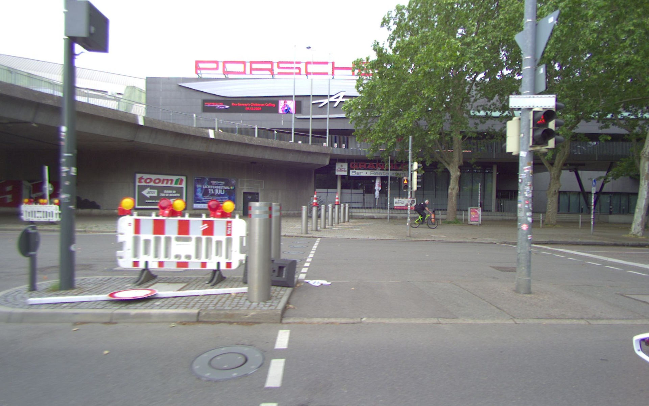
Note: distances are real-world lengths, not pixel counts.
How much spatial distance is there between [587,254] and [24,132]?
98.1 feet

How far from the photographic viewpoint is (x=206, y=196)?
94.2 feet

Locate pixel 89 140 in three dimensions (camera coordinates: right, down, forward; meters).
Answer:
(-16.67, -4.39, 23.39)

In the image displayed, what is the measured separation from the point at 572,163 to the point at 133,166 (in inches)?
1559

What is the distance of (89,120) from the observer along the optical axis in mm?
19407

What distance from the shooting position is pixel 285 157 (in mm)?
28551

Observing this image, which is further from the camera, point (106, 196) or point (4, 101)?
point (106, 196)

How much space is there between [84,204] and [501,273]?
29.1m

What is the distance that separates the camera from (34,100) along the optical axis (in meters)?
17.1

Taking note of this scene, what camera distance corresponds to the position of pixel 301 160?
97.8 feet

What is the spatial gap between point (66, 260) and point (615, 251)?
603 inches

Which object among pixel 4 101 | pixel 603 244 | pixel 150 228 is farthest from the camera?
pixel 4 101

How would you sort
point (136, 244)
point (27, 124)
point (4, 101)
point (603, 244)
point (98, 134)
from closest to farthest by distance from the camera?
point (136, 244) → point (603, 244) → point (4, 101) → point (27, 124) → point (98, 134)

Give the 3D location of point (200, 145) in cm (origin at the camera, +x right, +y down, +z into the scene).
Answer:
(-940, -429, 2475)

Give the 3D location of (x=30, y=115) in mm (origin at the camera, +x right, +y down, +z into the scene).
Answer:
(-15551, -4508, 17475)

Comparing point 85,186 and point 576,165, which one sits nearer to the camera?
point 85,186

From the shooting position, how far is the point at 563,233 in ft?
56.4

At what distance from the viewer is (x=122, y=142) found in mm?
23867

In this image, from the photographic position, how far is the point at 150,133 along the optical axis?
72.7ft

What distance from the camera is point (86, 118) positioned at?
19.2 meters

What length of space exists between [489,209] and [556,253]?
21289 mm

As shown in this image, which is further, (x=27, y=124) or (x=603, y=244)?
(x=27, y=124)

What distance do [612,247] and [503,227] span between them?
7.30 m
